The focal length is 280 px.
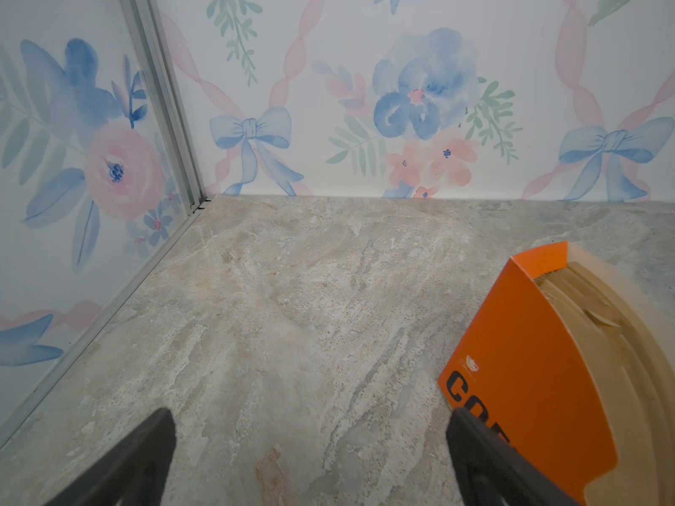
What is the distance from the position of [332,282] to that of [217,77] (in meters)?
0.365

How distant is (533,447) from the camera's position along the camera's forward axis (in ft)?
0.514

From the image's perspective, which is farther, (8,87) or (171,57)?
(171,57)

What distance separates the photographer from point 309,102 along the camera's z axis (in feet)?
1.506

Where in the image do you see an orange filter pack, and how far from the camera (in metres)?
(530,364), 0.152 metres

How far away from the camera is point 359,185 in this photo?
52.6cm

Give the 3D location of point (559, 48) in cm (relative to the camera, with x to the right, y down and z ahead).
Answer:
(29.9, -26.0, 42.0)

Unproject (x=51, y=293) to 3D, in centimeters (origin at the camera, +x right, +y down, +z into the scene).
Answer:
(-30.8, 4.0, 27.8)

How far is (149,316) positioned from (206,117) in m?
0.340

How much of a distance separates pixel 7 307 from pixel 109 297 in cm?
11.6

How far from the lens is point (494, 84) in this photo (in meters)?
0.442

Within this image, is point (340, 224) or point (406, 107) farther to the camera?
point (406, 107)

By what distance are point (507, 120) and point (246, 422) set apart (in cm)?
52.1

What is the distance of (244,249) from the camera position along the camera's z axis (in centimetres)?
37.4

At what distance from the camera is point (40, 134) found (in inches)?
10.53

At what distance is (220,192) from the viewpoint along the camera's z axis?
1.783 feet

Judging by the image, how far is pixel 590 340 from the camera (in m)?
0.166

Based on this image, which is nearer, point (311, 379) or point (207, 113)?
point (311, 379)
